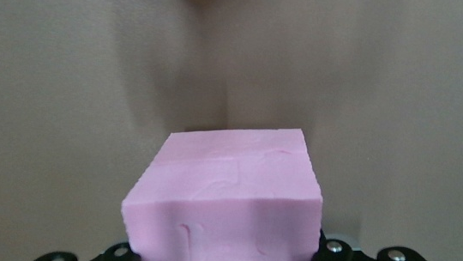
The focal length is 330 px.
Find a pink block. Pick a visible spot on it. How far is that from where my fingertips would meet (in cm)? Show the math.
Where the fingertips would meet: at (237, 215), depth ≈ 16.4 cm
Pink block: at (221, 213), depth ≈ 10.0 cm
Forward = object depth - fingertip depth = 10.0 - 16.4 = -6.4 cm
Right of the fingertips ≈ -0.1 cm
Down from the fingertips ≈ -2.4 cm
Total distance = √(forward² + right² + down²) = √((-6.4)² + (-0.1)² + (-2.4)²) = 6.8 cm
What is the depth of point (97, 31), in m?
0.158
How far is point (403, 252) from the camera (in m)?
0.105
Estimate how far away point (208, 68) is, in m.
0.169
